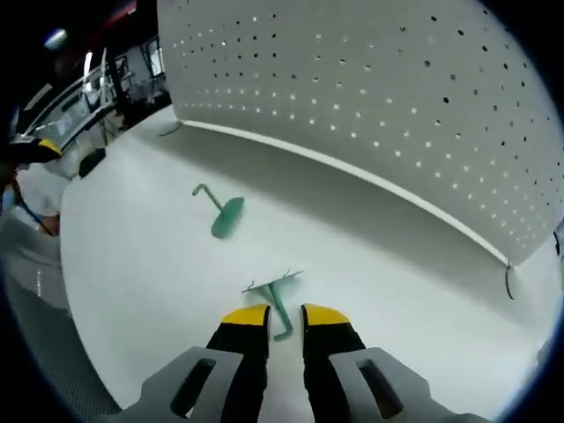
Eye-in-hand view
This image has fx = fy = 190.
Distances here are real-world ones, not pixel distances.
I want to know how far point (299, 90) is from point (234, 260). No need to be exact. Don't use digits.
One hundred eighty-four millimetres.
Say whether point (395, 309) is located less than 90 millimetres from the camera that shot this. (Y/N)
N.
Work out how far point (299, 90) is from the camera's viewpoint. No need to be exact. Don't use digits.
One hundred seventy millimetres.
How far away does point (430, 144) sit from the point where this was shot? No need to be exact. Don't use digits.
One hundred thirty-two millimetres.
quick q: point (370, 350) under 20 millimetres from the cam? (Y/N)
N.
Which sits in front relative to the camera, point (234, 260) or point (262, 103)?
Point (234, 260).
Find the depth of point (374, 87). No need to be exact. Don't use digits.
One hundred twenty-seven millimetres.
